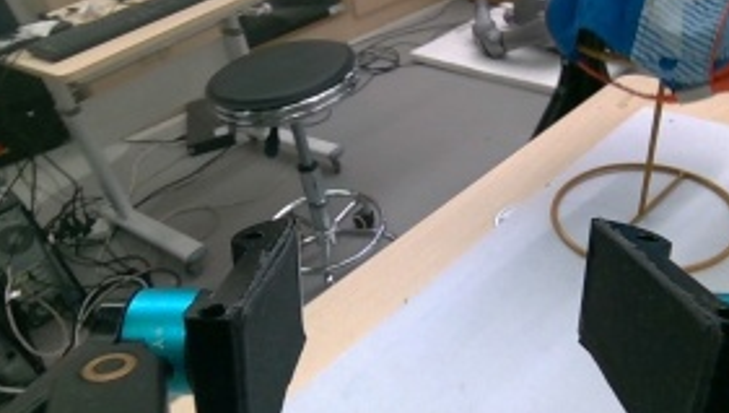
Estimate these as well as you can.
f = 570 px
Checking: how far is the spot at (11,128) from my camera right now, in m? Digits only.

2.40

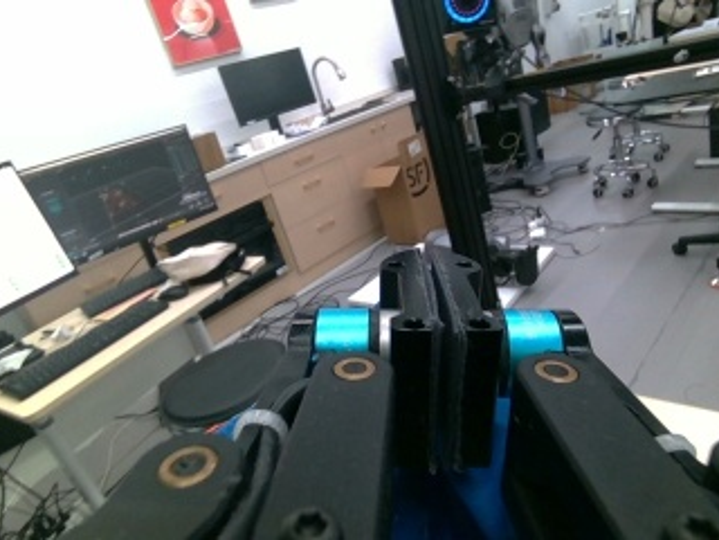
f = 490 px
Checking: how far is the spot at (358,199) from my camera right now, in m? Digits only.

3.22

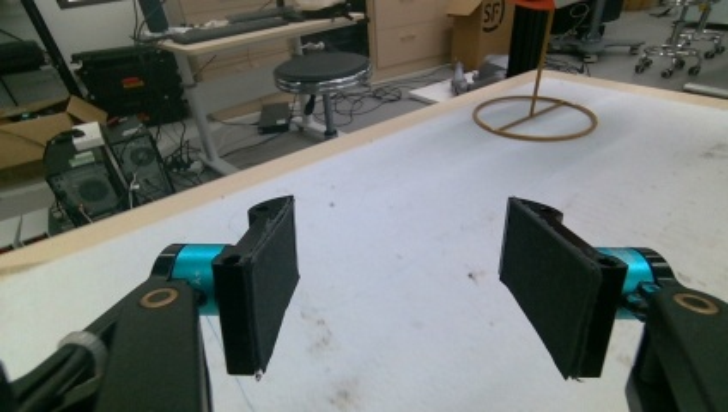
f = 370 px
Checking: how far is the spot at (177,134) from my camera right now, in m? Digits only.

2.33

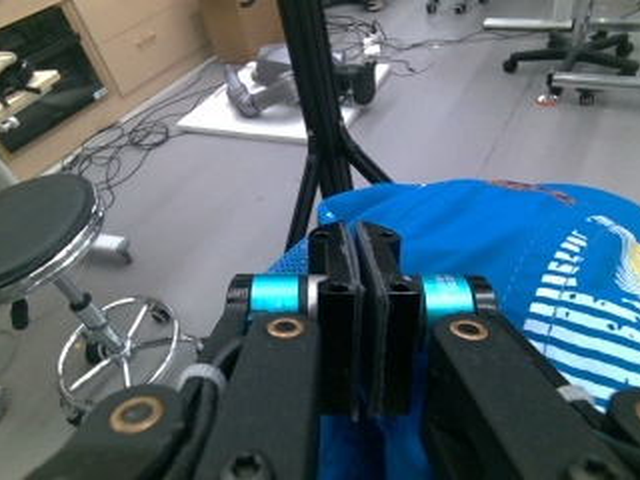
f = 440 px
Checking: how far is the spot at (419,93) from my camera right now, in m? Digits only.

2.00

